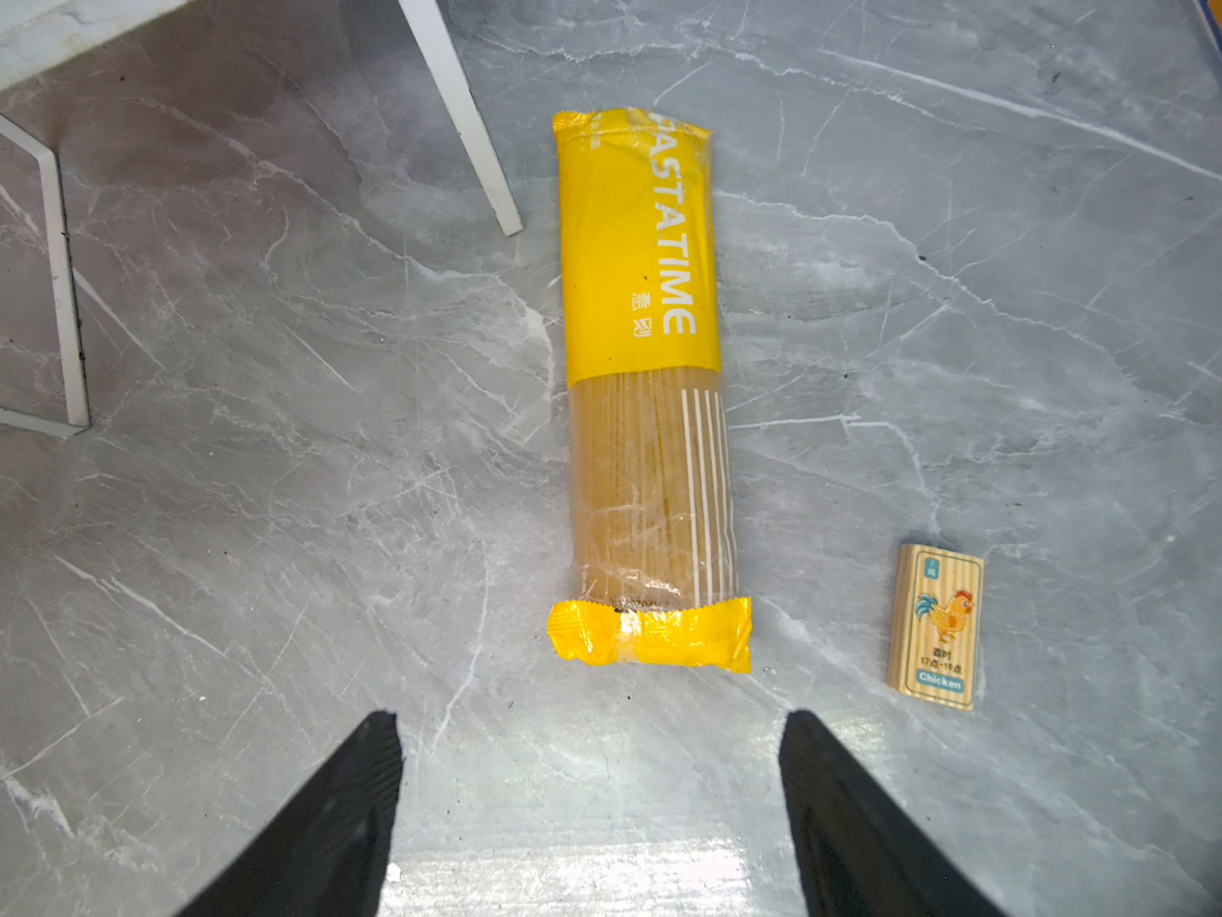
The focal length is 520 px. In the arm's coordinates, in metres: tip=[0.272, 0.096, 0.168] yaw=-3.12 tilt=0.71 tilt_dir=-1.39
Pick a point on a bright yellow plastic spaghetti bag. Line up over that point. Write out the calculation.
Bright yellow plastic spaghetti bag: at (658, 606)
Where the gripper would land: (635, 645)
Error right in the picture: about 0.009 m
Error up in the picture: about 0.015 m
Picture right, in the arm's axes = (cos(yaw), sin(yaw)) = (cos(-3.12), sin(-3.12)) = (-1.000, -0.022)
Picture up, in the arm's axes = (-sin(yaw), cos(yaw)) = (0.022, -1.000)
Move = error right * picture right + error up * picture up = 0.009 * (-1.000, -0.022) + 0.015 * (0.022, -1.000) = (-0.009, -0.015) m
Target = tip + move = (0.272, 0.096) + (-0.009, -0.015) = (0.263, 0.081) m
Length of the move = sqrt((-0.009)^2 + (-0.015)^2) = 0.017 m
Lined up to begin with (within 0.02 m)? 0.017 < 0.02, so yes
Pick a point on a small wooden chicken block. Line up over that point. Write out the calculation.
Small wooden chicken block: at (939, 581)
Where the gripper would land: (635, 645)
Error right in the picture: about 0.132 m
Error up in the picture: about 0.022 m
Picture right, in the arm's axes = (cos(yaw), sin(yaw)) = (cos(-3.12), sin(-3.12)) = (-1.000, -0.022)
Picture up, in the arm's axes = (-sin(yaw), cos(yaw)) = (0.022, -1.000)
Move = error right * picture right + error up * picture up = 0.132 * (-1.000, -0.022) + 0.022 * (0.022, -1.000) = (-0.132, -0.025) m
Target = tip + move = (0.272, 0.096) + (-0.132, -0.025) = (0.140, 0.071) m
Length of the move = sqrt((-0.132)^2 + (-0.025)^2) = 0.134 m
Lined up to begin with (within 0.02 m)? 0.134 >= 0.02, so no
